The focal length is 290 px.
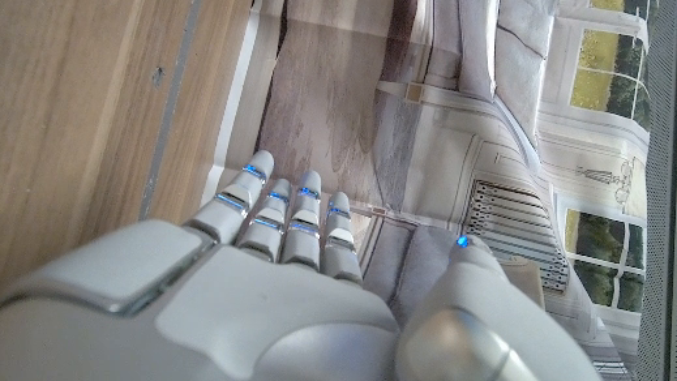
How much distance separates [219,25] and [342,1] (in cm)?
19.7

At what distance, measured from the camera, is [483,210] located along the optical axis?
46.6 centimetres

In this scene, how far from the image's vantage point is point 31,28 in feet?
0.422

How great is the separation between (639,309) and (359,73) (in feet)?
2.322

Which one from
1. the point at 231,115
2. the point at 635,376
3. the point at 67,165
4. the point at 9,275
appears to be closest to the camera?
the point at 9,275

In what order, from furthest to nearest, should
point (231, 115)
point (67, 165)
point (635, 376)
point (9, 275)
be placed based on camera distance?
point (635, 376) → point (231, 115) → point (67, 165) → point (9, 275)

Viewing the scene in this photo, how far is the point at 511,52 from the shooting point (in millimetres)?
557

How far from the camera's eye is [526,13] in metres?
0.585

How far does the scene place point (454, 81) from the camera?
44.5 centimetres

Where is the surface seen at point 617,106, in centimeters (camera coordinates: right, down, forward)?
(56.4, -15.7, 57.6)

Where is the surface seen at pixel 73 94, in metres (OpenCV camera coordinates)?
(-0.141, -0.047, 0.158)

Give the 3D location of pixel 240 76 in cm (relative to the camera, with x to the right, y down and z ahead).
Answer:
(-14.9, -16.1, 44.6)

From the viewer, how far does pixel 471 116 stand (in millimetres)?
449

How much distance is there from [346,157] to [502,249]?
0.294 meters

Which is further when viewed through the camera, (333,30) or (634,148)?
(634,148)

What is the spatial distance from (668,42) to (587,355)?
1.310m

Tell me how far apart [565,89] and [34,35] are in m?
0.767

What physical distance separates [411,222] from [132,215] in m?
0.367

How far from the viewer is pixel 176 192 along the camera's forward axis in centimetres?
31.5

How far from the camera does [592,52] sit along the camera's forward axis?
1.924ft

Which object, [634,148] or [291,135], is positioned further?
[634,148]

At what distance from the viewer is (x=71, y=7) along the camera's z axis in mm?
146
